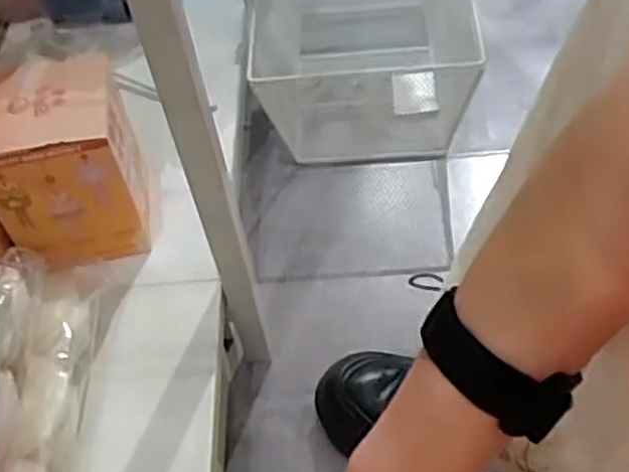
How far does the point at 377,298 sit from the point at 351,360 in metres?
0.12

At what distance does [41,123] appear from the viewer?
610 mm

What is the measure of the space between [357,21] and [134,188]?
1.732ft

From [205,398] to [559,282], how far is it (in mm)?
386

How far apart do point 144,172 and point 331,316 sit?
22.8 centimetres

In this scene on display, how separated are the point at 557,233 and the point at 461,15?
79.2cm

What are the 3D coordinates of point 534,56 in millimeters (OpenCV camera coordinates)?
(284, -230, 1008)

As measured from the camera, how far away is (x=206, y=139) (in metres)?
0.54

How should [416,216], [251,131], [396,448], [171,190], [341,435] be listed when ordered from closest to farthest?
[396,448], [341,435], [171,190], [416,216], [251,131]

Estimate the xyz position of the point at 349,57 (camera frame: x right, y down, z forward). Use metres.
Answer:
(0.047, -0.236, 1.042)

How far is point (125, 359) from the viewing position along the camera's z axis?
2.058ft

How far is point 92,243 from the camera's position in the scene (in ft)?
2.24

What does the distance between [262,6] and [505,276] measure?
0.65 m

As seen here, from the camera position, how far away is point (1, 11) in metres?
0.95

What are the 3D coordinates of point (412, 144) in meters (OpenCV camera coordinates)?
(0.125, -0.117, 1.000)

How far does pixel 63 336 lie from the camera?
60.0cm

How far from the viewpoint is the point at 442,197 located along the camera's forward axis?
87.3cm

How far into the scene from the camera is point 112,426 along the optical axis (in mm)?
591

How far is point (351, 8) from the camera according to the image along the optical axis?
1.10 m

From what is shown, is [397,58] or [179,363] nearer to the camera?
[179,363]

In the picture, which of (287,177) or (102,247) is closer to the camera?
(102,247)

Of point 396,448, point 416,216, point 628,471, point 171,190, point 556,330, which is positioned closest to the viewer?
point 556,330

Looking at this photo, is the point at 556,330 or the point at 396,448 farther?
the point at 396,448
